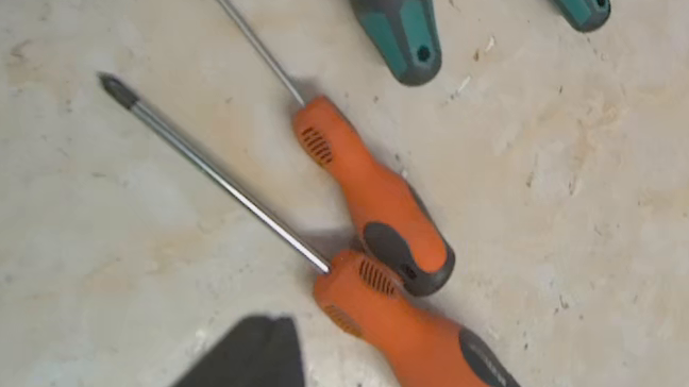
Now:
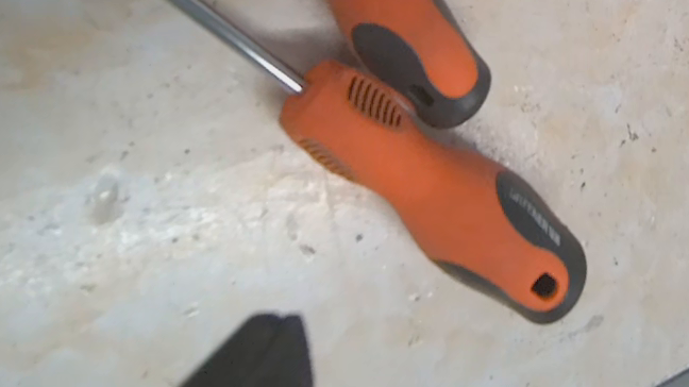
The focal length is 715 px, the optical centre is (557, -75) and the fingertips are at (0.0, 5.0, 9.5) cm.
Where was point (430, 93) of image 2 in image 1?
[413, 269]
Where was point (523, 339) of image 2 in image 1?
out of view
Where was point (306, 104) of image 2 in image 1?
[331, 280]
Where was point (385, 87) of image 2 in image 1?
[383, 267]
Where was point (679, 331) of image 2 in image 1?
out of view
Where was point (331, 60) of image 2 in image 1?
[348, 249]
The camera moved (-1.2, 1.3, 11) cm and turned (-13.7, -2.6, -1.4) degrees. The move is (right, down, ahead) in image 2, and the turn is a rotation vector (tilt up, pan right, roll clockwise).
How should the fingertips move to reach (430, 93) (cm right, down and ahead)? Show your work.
Match in image 1: (413, 269)
Lens distortion: small, but non-square pixels can throw off triangulation
Estimated depth ≈ 18.0 cm
Right of the camera ≈ -3.2 cm
Down from the camera ≈ 3.9 cm
From the fingertips = (right, down, depth) - fingertips = (-3.2, 3.9, 18.0) - (0.0, 5.0, 9.5) = (-3.2, -1.1, 8.5) cm
Between the fingers? no
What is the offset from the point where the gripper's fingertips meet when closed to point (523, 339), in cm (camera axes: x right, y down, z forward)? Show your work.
Match in image 1: out of view, so can't triangulate
Estimated depth ≈ 23.2 cm
Right of the camera ≈ -1.1 cm
Down from the camera ≈ 12.5 cm
From the fingertips = (right, down, depth) - fingertips = (-1.1, 12.5, 23.2) - (0.0, 5.0, 9.5) = (-1.1, 7.5, 13.7) cm
Between the fingers? no
